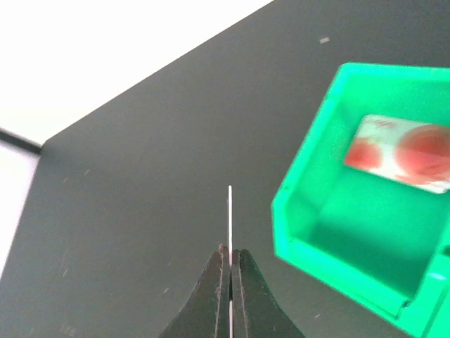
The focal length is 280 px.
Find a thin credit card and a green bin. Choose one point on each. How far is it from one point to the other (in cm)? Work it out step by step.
Thin credit card: at (406, 151), depth ~ 25.0 cm
Green bin: at (369, 234), depth ~ 24.9 cm
Gap in the image plane ~ 8.3 cm
Depth gap = 25.0 - 24.9 = 0.1 cm
Straight-line distance = sqrt(gap in the image plane**2 + depth gap**2) = sqrt(8.3**2 + 0.1**2) = 8.3 cm
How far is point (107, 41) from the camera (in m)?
0.533
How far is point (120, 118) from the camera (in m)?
0.601
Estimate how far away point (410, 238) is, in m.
0.230
